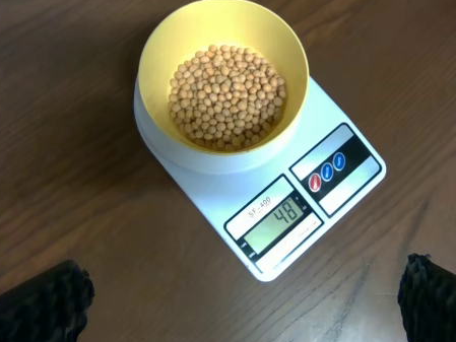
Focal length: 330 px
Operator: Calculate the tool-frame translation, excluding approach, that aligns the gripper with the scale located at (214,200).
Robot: 2.6 cm left, then 7.4 cm down.
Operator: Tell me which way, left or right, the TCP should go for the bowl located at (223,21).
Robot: Left.
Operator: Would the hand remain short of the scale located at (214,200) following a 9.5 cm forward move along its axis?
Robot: Yes.
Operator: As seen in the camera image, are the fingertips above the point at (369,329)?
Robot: Yes.
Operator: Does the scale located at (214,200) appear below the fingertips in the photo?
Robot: No.
